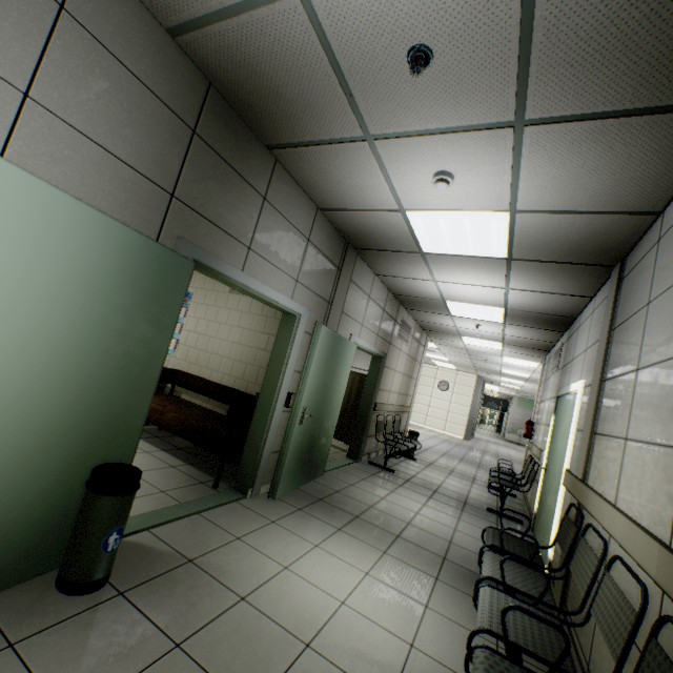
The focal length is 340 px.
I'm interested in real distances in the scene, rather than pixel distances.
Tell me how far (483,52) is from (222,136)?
72.1 inches

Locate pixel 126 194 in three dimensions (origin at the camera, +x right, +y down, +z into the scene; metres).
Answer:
(-1.28, -0.87, 2.05)

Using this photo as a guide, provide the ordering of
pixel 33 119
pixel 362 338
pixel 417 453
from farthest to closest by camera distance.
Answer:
pixel 417 453 > pixel 362 338 > pixel 33 119

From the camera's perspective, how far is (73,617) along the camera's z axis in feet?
5.64

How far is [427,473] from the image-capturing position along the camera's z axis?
7105 millimetres

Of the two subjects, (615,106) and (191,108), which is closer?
(615,106)

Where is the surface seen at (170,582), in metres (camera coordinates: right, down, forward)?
(-1.05, 1.56, 2.14)

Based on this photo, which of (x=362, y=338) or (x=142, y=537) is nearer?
(x=142, y=537)

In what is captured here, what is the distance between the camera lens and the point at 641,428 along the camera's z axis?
208 centimetres

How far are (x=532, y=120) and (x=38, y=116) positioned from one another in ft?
8.75

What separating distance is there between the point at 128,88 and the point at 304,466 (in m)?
3.96

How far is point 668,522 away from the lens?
1587 millimetres

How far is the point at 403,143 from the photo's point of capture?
247cm

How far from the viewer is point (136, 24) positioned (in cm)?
193

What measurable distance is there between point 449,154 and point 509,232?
4.14 feet

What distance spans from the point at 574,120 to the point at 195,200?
248 centimetres

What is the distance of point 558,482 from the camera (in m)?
3.98

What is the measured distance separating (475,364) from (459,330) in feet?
19.2

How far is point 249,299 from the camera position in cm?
520

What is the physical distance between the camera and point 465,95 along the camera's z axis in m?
1.96

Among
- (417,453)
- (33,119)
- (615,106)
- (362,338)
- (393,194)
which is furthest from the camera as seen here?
(417,453)

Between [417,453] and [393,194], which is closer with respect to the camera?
[393,194]

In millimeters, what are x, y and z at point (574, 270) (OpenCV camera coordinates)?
(2607, -719, 3684)
